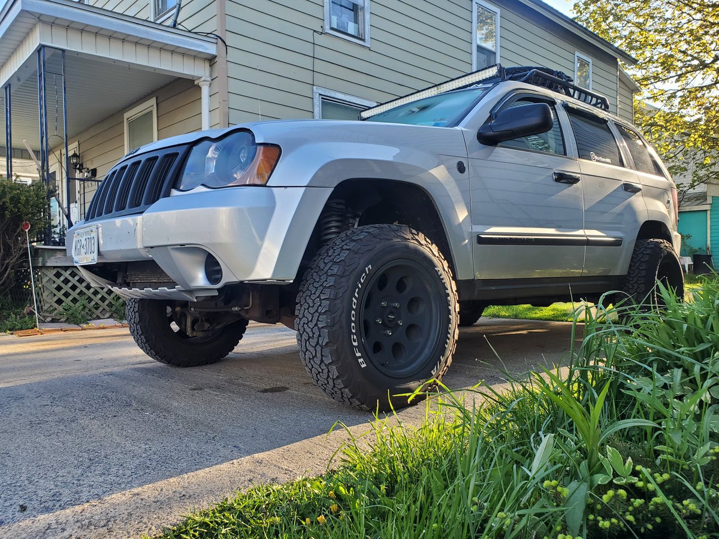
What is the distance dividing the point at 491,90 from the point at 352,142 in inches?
53.8

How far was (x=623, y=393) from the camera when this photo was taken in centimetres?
170

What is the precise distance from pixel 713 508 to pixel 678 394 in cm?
49

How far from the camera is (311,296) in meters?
2.39

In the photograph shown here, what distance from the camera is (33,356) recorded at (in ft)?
14.3

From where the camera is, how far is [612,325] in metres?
1.78

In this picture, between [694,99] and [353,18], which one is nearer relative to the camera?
[353,18]

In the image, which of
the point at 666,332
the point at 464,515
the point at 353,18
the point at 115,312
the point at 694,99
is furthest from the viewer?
the point at 694,99

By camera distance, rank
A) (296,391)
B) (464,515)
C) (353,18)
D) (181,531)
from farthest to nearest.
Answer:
1. (353,18)
2. (296,391)
3. (181,531)
4. (464,515)

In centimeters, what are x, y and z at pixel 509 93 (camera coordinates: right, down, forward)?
(97, -114, 354)

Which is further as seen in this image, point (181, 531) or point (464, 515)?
point (181, 531)

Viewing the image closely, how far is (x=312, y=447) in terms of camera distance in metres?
2.08

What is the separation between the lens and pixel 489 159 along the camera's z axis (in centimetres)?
321

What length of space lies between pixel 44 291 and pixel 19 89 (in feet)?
14.9

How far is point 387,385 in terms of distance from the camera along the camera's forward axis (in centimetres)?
244

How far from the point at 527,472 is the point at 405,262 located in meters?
1.49

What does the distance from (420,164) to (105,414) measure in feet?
6.44

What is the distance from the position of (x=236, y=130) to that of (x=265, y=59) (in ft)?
19.3

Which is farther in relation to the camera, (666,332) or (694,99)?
(694,99)

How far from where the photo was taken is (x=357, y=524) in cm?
125

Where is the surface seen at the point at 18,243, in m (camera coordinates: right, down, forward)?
(-3.94, -0.30, 6.34)

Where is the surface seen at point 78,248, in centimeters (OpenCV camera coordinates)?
(-162, -12, 315)

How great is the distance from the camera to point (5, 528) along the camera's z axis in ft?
4.85
